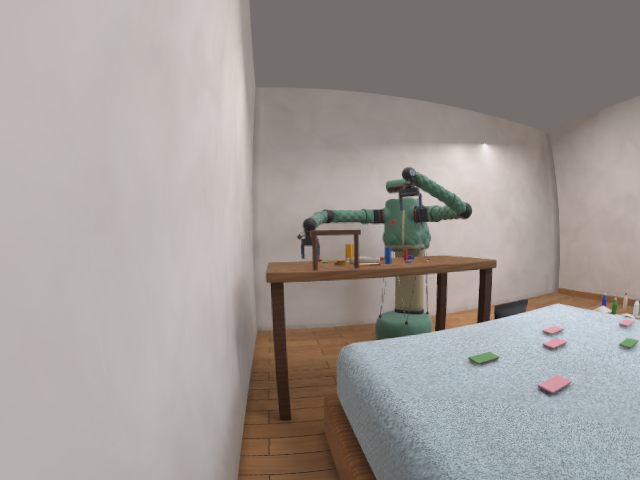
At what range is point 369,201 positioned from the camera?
310.6cm

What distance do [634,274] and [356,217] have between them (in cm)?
374.3

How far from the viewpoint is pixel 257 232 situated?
2919 millimetres

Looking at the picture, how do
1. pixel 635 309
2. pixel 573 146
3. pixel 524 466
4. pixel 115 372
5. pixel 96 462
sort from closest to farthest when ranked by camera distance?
1. pixel 96 462
2. pixel 115 372
3. pixel 524 466
4. pixel 635 309
5. pixel 573 146

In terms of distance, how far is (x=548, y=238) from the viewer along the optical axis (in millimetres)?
3592

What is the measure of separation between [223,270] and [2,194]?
1.045m

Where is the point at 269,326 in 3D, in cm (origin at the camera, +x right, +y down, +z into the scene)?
(-52.8, 90.4, 293.5)

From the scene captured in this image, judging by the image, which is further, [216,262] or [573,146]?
[573,146]

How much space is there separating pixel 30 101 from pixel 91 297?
210 millimetres

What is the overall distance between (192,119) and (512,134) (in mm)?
4428

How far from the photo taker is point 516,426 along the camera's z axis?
44.9 cm

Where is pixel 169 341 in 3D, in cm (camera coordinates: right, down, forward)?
(-28.5, 19.2, 48.0)

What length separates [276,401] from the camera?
1.520m

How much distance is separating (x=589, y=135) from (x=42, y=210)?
5.031 meters

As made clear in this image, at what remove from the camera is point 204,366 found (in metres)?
0.710

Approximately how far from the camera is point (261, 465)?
0.956 meters

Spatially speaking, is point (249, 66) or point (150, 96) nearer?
point (150, 96)

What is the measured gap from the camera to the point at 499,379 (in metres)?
0.677

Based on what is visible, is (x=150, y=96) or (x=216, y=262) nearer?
(x=150, y=96)

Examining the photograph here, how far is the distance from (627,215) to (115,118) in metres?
4.646

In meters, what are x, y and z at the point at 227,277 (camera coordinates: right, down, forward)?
(-0.406, 0.165, 1.234)

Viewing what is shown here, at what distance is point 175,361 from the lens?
496 millimetres

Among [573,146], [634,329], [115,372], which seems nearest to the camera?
[115,372]
